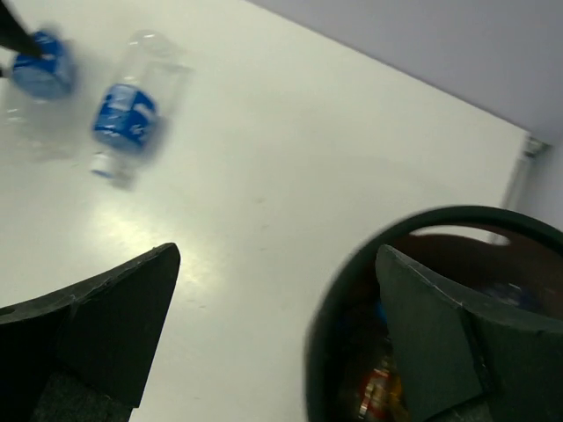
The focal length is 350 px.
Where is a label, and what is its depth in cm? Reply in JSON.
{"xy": [126, 119], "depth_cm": 42.7}
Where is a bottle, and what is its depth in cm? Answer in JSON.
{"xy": [135, 101], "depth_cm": 43.7}
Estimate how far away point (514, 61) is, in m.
0.439
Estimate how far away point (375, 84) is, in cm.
53.0
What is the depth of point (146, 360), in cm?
11.8
